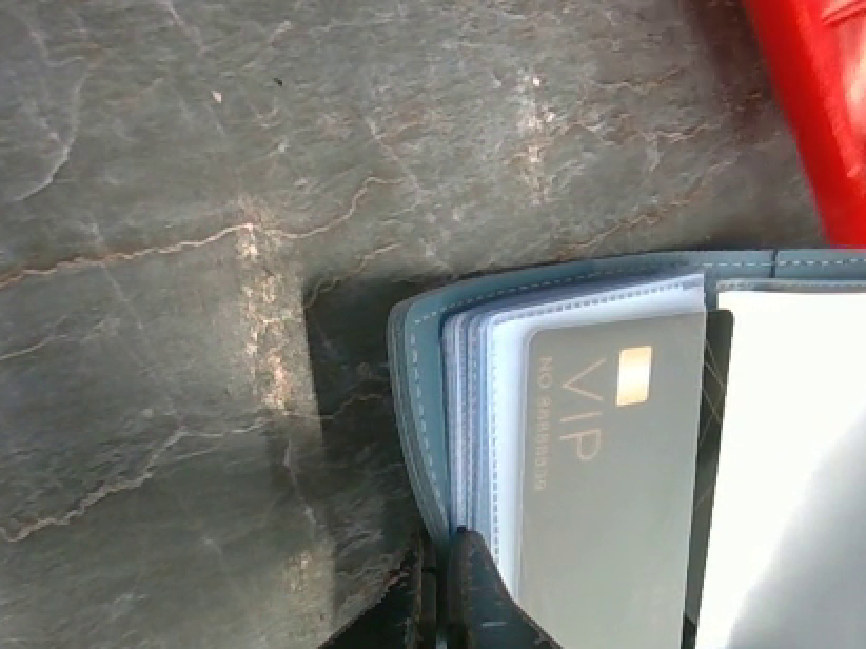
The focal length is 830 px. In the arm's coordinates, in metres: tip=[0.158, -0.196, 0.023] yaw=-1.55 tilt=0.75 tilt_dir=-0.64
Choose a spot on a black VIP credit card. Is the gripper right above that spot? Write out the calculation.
Black VIP credit card: at (618, 403)
Going straight down, the gripper lands at: (402, 527)
Gap right in the image ≈ 0.036 m
Gap up in the image ≈ 0.025 m
Image right, in the arm's axes = (cos(yaw), sin(yaw)) = (cos(-1.55), sin(-1.55)) = (0.021, -1.000)
Image up, in the arm's axes = (-sin(yaw), cos(yaw)) = (1.000, 0.021)
Move = gap right · image right + gap up · image up = 0.036 · (0.021, -1.000) + 0.025 · (1.000, 0.021) = (0.026, -0.035) m
New position = tip + move = (0.158, -0.196) + (0.026, -0.035) = (0.184, -0.231) m
Distance to move = √(0.026² + (-0.035)²) = 0.044 m
Lined up (within 0.02 m)? 0.044 ≥ 0.02, so no
